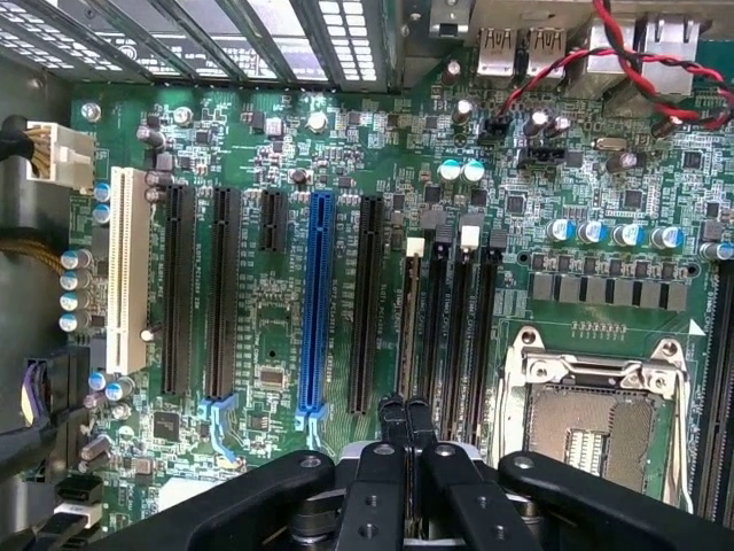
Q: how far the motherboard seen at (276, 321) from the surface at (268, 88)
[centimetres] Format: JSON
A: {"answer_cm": 10}
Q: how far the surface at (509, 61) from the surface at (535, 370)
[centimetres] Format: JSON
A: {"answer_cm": 12}
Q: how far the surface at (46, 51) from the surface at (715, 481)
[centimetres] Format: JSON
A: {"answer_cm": 31}
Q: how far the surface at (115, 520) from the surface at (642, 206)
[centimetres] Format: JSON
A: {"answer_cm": 27}
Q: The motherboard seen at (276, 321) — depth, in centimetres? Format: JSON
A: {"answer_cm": 19}
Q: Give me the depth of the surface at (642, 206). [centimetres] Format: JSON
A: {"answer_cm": 18}
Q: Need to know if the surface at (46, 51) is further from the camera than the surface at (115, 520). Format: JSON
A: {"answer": false}
